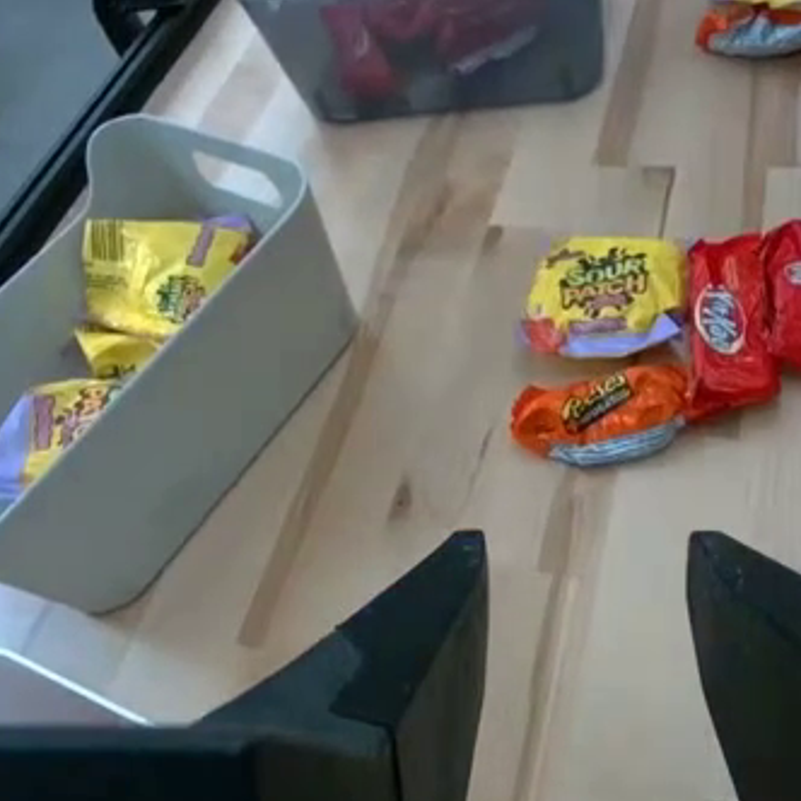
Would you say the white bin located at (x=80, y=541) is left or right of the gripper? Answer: left
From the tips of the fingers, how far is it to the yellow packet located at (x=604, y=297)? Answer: 24.0cm
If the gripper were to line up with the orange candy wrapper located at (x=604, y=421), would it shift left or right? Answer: right
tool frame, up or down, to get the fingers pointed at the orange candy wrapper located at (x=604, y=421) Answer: down
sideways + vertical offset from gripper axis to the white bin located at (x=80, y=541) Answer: 16.6cm to the left, 7.7cm down
